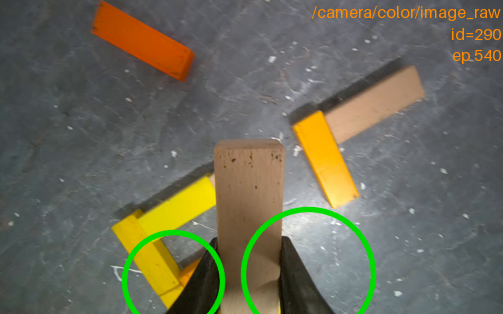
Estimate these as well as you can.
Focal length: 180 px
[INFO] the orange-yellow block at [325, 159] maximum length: 9.0 centimetres.
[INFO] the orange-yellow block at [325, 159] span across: 3.0 centimetres.
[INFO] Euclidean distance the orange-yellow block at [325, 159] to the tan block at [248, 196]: 12.0 centimetres.
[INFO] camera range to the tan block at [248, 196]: 7.3 centimetres.
